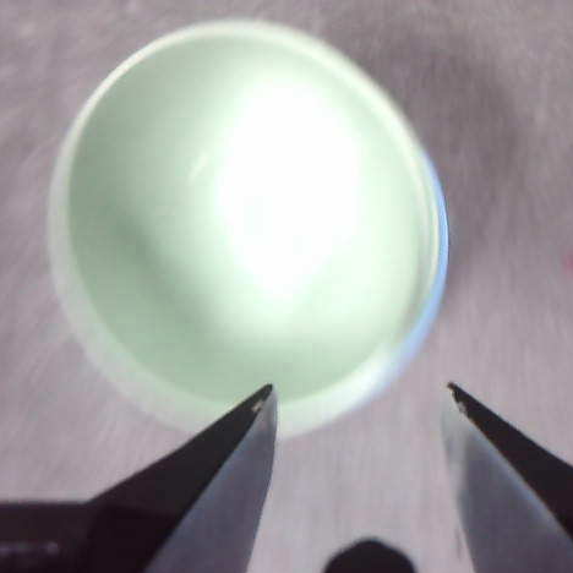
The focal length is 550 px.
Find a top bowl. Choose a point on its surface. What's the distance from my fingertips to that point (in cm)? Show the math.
Where the fingertips would meet: at (360, 398), depth ~ 13.4 cm
Top bowl: at (249, 208), depth ~ 25.3 cm
Ahead = object depth - fingertip depth = 25.3 - 13.4 = 11.9 cm
Right of the fingertips ~ -5.1 cm
Down from the fingertips ~ -6.4 cm
Distance = sqrt(ahead**2 + right**2 + down**2) = sqrt(11.9**2 + (-5.1)**2 + (-6.4)**2) = 14.4 cm
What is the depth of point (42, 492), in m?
0.300
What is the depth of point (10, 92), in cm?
32.9
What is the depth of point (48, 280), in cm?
30.9
